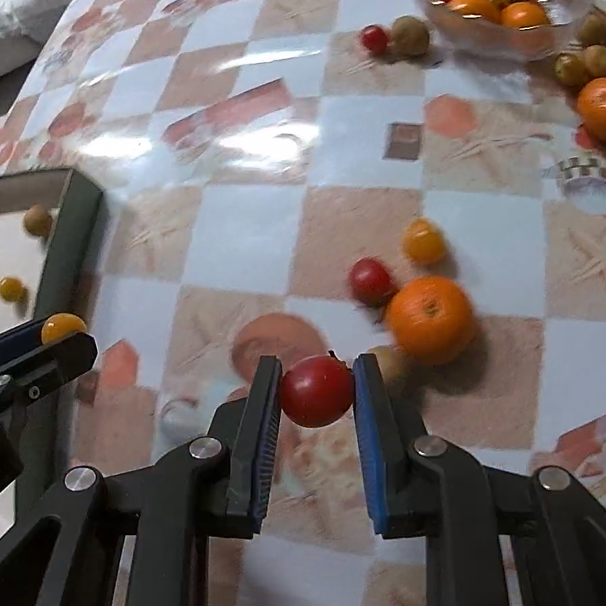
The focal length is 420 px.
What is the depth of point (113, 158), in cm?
28.4
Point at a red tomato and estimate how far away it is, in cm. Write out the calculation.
Pixel: (318, 387)
Edge pixels: (287, 415), (346, 367)
Apparent span = sqrt((346 - 287)^2 + (415 - 367)^2) = 76 px
Real span: about 2.2 cm
Distance = focal length * real span / apparent span = 420 * 2.2 / 76 = 12.2 cm
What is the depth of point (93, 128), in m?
0.30
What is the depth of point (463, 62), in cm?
23.0
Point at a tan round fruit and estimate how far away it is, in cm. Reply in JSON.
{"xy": [600, 61], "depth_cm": 18.3}
